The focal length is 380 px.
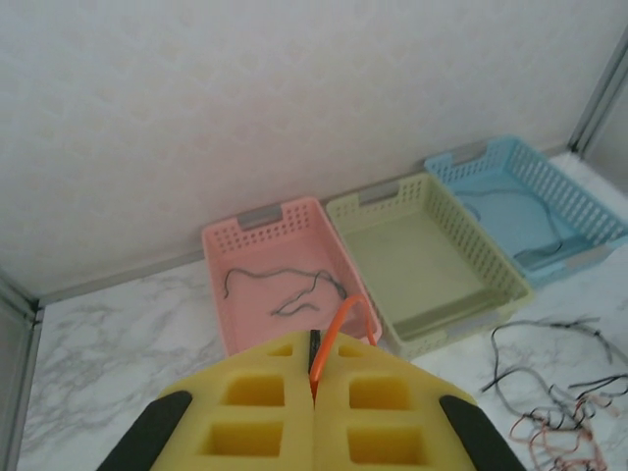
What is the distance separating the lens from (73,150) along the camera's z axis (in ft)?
1.744

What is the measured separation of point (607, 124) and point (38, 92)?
1.021m

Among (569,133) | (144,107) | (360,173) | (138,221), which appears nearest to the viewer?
(144,107)

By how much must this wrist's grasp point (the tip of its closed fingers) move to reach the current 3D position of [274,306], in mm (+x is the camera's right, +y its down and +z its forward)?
(-65, 90, 545)

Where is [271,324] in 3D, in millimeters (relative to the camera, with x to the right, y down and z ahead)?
(-66, 145, 618)

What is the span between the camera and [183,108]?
53.3cm

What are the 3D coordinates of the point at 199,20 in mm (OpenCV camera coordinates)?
(-136, -259, 458)

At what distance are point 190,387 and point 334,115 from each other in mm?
597

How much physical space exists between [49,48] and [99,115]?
91mm

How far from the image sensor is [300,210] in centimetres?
69.3

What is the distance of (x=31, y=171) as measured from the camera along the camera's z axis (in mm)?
537

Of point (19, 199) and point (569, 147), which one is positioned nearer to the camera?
point (19, 199)

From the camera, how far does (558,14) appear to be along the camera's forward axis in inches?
24.20

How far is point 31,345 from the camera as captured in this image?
64.6cm

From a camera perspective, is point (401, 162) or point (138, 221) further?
point (401, 162)

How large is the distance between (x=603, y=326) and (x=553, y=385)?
137 mm

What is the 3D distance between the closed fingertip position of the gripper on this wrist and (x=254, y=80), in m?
0.511

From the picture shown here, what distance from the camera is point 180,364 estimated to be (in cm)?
59.3

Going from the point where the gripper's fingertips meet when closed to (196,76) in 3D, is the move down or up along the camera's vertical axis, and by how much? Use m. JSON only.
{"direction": "up", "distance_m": 0.241}

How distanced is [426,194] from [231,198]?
0.363 m

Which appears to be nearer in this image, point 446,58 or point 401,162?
point 446,58

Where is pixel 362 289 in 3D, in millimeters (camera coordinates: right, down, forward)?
(73, 80, 557)

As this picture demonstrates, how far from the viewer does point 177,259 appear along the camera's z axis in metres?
0.729

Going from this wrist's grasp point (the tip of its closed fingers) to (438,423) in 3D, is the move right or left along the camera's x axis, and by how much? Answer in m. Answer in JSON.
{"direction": "right", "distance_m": 0.018}

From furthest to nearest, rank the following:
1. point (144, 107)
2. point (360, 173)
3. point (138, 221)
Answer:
point (360, 173) → point (138, 221) → point (144, 107)

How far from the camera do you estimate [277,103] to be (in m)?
0.572

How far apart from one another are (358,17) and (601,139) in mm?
653
